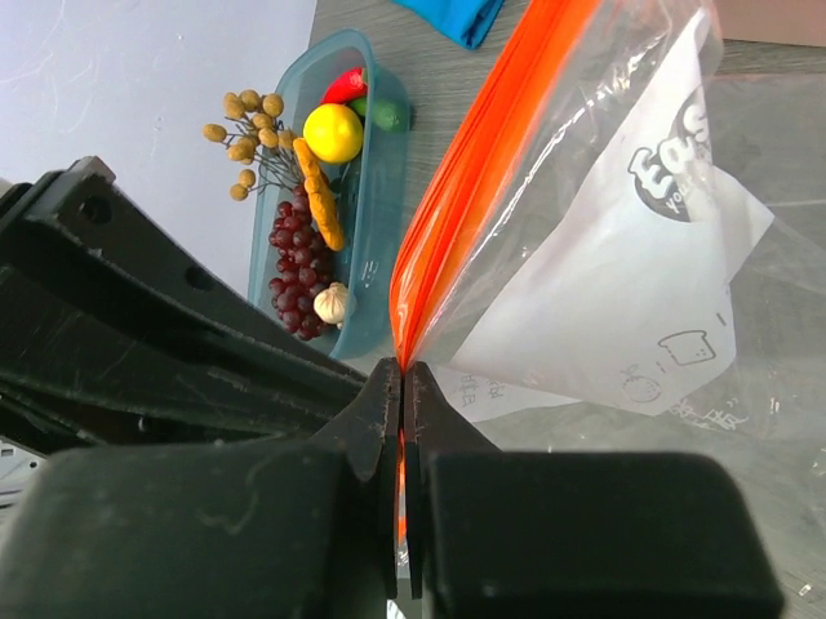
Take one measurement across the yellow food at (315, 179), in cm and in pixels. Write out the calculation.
Real size ≈ 12.7 cm
Opposite edges: (305, 141), (334, 248)
Size in the image = √((334 - 305)² + (248 - 141)²) = 111 px
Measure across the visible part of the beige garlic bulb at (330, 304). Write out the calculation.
Real size ≈ 4.5 cm
Opposite edges: (326, 321), (336, 283)
Size in the image = √((336 - 326)² + (321 - 283)²) = 39 px
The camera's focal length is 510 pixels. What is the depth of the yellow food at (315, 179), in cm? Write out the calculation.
Distance = focal length × real size / size in the image = 510 × 12.7 / 111 = 58.4 cm
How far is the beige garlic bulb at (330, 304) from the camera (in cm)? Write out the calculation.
Distance = focal length × real size / size in the image = 510 × 4.5 / 39 = 58.8 cm
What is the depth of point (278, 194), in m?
0.651
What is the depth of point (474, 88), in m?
0.467
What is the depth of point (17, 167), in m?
0.649
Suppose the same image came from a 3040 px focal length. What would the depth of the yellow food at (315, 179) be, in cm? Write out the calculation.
Distance = focal length × real size / size in the image = 3040 × 12.7 / 111 = 347.8 cm
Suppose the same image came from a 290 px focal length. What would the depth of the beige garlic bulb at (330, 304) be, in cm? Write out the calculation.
Distance = focal length × real size / size in the image = 290 × 4.5 / 39 = 33.5 cm
